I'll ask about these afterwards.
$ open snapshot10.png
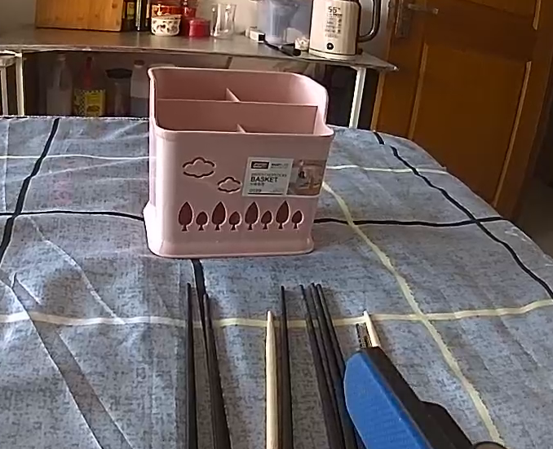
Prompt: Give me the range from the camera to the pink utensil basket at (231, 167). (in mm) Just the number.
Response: 394

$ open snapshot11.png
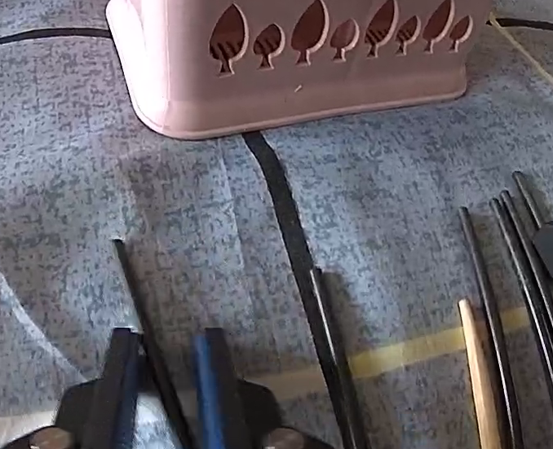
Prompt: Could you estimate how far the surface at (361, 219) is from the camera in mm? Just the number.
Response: 157

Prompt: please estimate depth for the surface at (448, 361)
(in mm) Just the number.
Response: 137

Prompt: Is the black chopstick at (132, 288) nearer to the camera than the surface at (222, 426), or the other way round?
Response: surface at (222, 426)

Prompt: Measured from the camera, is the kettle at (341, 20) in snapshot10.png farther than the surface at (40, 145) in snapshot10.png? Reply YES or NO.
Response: YES

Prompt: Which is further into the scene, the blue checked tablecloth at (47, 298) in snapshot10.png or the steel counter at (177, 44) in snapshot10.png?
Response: steel counter

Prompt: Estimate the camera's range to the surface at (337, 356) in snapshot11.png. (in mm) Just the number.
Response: 132

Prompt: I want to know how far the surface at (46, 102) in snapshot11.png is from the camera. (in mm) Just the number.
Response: 163

